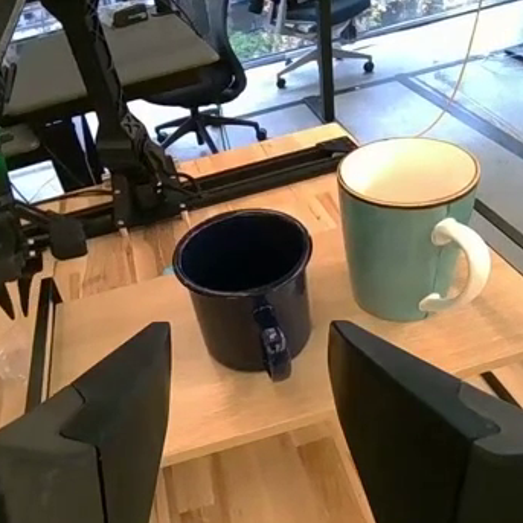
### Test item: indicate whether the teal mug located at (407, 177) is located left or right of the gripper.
right

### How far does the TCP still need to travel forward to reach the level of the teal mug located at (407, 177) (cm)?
about 24.3 centimeters

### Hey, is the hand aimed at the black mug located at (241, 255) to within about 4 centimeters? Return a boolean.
false

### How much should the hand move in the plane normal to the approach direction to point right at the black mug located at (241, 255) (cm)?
1.7 centimeters right, then 8.8 centimeters down

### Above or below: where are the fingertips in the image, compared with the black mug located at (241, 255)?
below

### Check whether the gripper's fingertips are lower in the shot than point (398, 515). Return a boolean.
false

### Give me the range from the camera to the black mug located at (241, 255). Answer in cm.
about 41.1 centimeters

